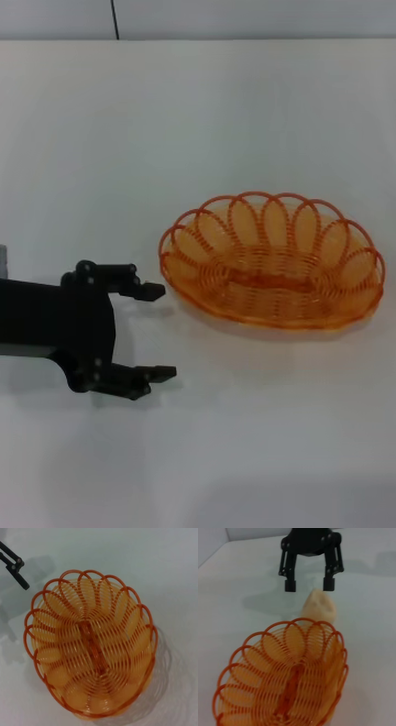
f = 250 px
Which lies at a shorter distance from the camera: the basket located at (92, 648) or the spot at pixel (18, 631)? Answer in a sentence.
Depth-wise, of the basket located at (92, 648) and the spot at pixel (18, 631), the nearer is the basket located at (92, 648).

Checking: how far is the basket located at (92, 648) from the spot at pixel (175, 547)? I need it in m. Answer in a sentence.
The actual distance between the basket located at (92, 648) and the spot at pixel (175, 547) is close to 0.231 metres.

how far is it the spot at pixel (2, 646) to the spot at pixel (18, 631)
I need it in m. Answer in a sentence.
A straight line from the spot at pixel (2, 646) to the spot at pixel (18, 631) would be 0.030 metres long.

